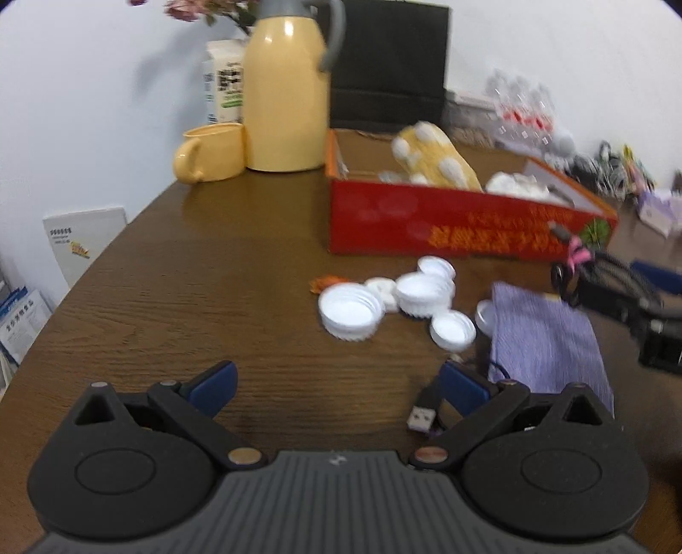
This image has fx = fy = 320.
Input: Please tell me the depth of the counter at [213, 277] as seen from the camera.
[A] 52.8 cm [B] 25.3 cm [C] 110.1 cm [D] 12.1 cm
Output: B
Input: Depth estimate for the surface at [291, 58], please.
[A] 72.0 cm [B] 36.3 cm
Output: B
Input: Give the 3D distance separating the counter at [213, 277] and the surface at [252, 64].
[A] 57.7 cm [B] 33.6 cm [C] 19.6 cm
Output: B
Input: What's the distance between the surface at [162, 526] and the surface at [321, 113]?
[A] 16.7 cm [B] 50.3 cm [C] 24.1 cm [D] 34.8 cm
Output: B
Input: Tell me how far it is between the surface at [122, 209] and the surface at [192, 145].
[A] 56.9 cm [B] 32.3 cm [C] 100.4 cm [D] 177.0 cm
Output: A
